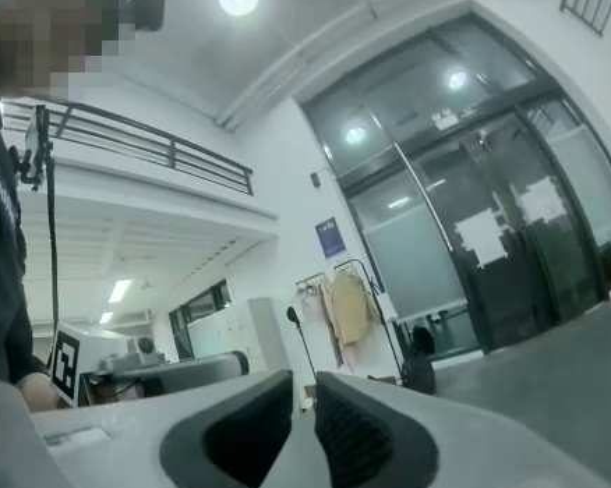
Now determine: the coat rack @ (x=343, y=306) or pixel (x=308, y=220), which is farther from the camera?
I think pixel (x=308, y=220).
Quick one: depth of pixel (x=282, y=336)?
About 275 centimetres.
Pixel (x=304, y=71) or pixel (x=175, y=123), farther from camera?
I'd go with pixel (x=304, y=71).
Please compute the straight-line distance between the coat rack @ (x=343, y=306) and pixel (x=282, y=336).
That's roughly 122 centimetres.
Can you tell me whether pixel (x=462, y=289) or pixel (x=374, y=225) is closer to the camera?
Pixel (x=462, y=289) is nearer the lens.
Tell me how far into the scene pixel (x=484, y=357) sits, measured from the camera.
Estimated at 166 centimetres.
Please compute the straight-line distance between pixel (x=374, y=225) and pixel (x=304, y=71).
It comes to 260 centimetres.
